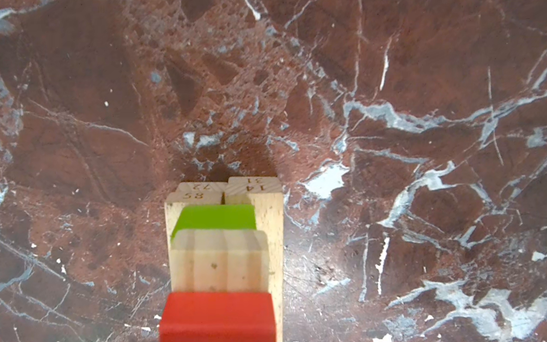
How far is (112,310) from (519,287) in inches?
9.01

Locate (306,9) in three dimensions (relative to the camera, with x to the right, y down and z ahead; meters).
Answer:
(0.012, -0.065, 0.144)

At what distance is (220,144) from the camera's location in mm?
153

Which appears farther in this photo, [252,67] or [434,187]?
[434,187]

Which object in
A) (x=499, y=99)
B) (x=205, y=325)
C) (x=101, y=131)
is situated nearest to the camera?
(x=205, y=325)

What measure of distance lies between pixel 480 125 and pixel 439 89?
0.087ft

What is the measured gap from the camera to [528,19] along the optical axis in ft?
0.515

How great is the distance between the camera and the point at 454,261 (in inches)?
7.19

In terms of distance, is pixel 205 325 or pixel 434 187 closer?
pixel 205 325

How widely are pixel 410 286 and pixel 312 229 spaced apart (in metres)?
0.064

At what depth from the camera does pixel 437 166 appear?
0.553ft

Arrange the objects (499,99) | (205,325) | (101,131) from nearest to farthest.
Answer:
(205,325), (101,131), (499,99)

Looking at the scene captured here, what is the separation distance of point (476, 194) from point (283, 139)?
10.0 centimetres

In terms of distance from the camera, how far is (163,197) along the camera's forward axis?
6.11 inches

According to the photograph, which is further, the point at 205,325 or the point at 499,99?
the point at 499,99

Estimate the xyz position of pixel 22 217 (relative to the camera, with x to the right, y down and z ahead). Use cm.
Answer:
(-13.7, 2.3, 14.8)

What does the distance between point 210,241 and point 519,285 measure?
0.606ft

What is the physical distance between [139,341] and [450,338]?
184 millimetres

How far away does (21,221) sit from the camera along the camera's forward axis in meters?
0.149

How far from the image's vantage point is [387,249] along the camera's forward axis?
17.7 centimetres

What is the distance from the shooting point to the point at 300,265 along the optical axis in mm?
173

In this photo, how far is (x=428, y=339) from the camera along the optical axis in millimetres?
194

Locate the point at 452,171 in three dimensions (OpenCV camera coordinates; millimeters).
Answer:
(85, 1, 170)
